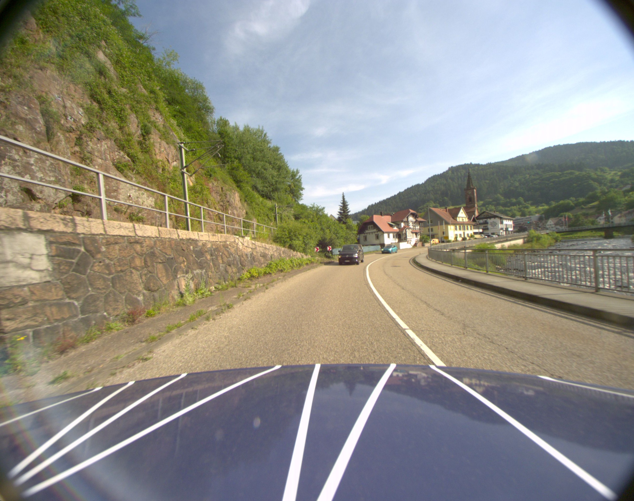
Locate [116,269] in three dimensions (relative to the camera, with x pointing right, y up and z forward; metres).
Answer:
(-4.14, -0.34, 4.58)

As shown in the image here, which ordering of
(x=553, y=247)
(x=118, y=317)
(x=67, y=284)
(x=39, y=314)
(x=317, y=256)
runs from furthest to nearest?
(x=553, y=247), (x=317, y=256), (x=118, y=317), (x=67, y=284), (x=39, y=314)

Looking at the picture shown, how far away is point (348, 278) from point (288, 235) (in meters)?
7.19

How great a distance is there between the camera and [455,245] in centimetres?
4860

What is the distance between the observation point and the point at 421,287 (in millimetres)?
9726

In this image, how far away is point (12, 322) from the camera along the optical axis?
9.59 feet

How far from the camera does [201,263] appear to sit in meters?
7.76

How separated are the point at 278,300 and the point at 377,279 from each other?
650 cm

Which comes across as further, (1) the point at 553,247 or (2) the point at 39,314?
(1) the point at 553,247

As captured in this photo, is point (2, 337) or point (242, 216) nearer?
point (2, 337)

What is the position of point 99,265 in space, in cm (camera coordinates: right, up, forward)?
(-424, -24, 432)

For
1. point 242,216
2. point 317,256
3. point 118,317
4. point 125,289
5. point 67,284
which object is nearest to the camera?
point 67,284

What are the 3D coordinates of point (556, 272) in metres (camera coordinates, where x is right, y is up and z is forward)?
(7.81, -0.63, 7.31)

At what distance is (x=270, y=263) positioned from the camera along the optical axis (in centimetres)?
1392

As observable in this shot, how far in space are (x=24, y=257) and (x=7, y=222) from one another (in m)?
0.51

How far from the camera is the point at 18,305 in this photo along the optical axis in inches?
119

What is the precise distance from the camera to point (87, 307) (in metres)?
3.88

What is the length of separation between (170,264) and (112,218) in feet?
30.7

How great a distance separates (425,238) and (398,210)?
11742 mm

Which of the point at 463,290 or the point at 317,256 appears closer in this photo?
the point at 463,290

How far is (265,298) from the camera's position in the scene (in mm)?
7910

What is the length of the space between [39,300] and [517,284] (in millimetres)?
12892

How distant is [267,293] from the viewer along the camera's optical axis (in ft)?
28.9
